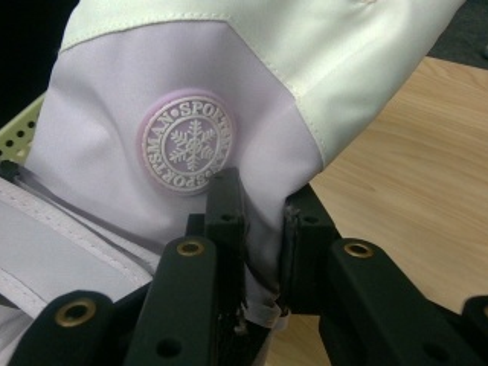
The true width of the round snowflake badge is 29mm.
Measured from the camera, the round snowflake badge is 95mm away.
